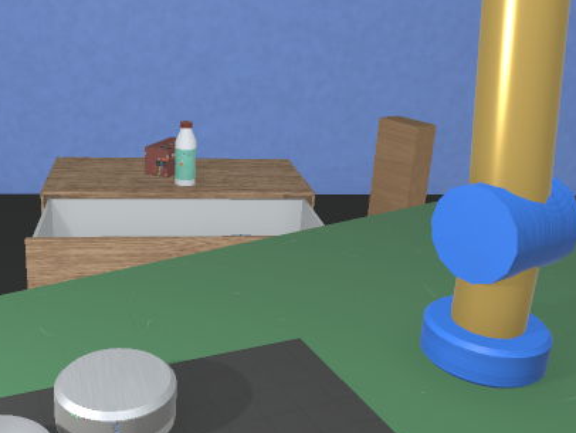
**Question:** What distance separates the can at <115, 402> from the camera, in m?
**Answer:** 0.427 m

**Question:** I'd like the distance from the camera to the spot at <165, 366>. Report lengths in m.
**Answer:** 0.471 m

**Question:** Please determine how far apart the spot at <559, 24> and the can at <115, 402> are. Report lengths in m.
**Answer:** 0.411 m

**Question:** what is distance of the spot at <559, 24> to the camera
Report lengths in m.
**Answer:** 0.491 m

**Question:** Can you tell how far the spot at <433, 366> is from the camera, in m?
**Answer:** 0.572 m

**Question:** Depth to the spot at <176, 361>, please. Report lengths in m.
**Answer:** 0.543 m

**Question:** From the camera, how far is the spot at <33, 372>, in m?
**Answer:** 0.508 m

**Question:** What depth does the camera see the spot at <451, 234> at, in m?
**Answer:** 0.544 m

